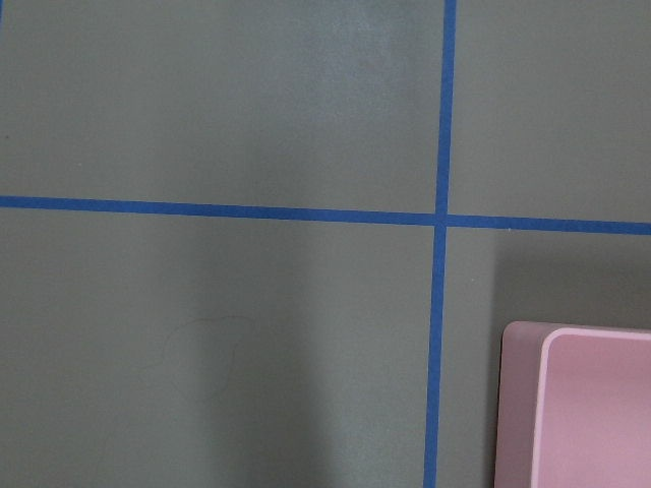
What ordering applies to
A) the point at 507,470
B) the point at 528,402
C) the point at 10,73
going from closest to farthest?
the point at 528,402 < the point at 507,470 < the point at 10,73

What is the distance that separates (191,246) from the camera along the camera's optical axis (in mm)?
403

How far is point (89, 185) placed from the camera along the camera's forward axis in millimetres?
409

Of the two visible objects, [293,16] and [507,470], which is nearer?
[507,470]

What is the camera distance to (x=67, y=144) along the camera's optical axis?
0.411m

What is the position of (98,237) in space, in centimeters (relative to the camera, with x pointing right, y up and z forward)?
(-19.8, 0.4, 40.7)

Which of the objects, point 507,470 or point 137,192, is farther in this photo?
point 137,192

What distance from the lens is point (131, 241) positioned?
1.330 feet

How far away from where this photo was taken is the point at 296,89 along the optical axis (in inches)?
15.89

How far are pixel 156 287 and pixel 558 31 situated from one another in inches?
15.94

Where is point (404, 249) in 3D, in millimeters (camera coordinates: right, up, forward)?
(65, -6, 395)

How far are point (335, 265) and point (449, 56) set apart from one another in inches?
7.96

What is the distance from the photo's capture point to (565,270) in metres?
0.388

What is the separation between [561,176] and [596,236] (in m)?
0.057

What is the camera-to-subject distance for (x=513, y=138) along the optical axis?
394mm

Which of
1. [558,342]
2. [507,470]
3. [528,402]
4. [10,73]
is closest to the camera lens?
[528,402]

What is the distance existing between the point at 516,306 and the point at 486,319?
0.027 m

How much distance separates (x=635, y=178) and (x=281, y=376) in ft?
1.107

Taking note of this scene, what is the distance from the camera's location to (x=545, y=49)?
39.5 centimetres

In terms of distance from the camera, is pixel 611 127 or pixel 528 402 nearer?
pixel 528 402

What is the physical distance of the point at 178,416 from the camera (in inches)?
15.69

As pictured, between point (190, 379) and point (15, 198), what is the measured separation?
22.1 cm

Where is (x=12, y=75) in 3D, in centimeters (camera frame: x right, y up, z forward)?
(-27.9, 14.8, 41.5)
